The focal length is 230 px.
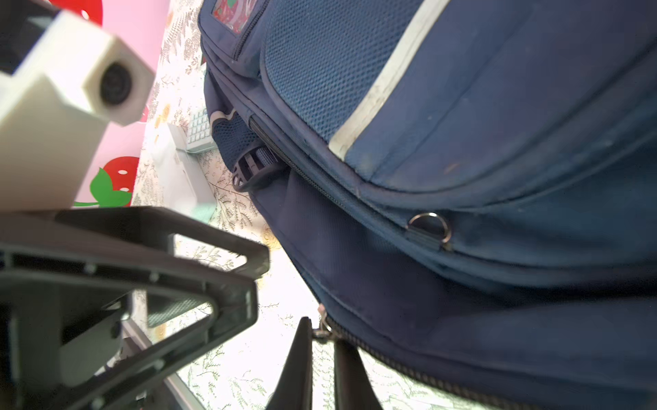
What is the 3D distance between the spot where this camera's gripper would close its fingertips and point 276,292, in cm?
12.2

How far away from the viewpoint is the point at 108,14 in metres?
0.505

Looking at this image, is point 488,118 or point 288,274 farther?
point 288,274

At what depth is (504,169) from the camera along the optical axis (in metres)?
0.057

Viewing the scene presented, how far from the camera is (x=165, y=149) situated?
350 millimetres

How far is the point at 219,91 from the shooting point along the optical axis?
0.196 metres

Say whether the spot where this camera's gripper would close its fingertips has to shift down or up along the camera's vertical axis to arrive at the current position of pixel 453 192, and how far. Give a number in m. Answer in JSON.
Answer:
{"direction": "up", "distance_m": 0.052}

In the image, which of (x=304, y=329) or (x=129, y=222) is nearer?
(x=304, y=329)

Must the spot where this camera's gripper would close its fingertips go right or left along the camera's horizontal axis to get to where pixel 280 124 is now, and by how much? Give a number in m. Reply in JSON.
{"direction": "left", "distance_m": 0.023}

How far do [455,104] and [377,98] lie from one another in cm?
2.5

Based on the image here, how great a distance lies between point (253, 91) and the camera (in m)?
0.152

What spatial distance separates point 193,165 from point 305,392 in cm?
32.4

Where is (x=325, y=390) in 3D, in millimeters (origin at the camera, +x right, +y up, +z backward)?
(0, -128, -164)

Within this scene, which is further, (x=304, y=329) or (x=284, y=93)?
(x=284, y=93)

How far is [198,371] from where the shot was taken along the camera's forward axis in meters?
0.261

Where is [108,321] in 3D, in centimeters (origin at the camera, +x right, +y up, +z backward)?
(-10.5, -5.6, -11.2)

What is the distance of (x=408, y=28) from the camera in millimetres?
74

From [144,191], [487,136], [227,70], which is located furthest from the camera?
[144,191]

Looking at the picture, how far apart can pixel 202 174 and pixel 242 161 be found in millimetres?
185

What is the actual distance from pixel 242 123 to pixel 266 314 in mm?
156

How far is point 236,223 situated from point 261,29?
0.177 meters

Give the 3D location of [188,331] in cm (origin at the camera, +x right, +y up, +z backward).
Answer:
(-4.6, -4.2, -7.7)

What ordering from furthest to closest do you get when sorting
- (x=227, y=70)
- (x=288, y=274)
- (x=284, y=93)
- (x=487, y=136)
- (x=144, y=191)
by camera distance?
(x=144, y=191) → (x=288, y=274) → (x=227, y=70) → (x=284, y=93) → (x=487, y=136)

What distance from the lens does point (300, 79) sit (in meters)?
0.106

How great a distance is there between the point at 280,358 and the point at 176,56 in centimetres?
53.9

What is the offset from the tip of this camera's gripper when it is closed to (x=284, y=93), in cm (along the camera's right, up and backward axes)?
(-1.9, 9.9, -1.8)

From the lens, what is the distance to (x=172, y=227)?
13.3 cm
